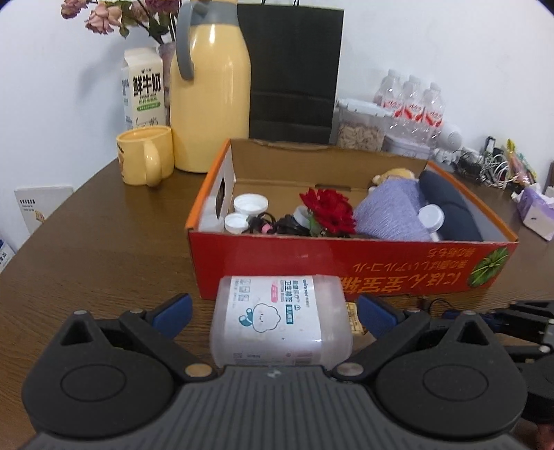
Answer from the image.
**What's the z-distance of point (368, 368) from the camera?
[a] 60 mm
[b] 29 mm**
a

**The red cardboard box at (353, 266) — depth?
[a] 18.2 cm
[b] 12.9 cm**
a

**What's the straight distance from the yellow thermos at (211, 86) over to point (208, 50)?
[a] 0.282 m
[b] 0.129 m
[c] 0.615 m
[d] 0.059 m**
d

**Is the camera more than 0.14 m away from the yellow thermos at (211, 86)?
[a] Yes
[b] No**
a

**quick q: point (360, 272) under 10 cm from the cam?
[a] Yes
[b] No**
b

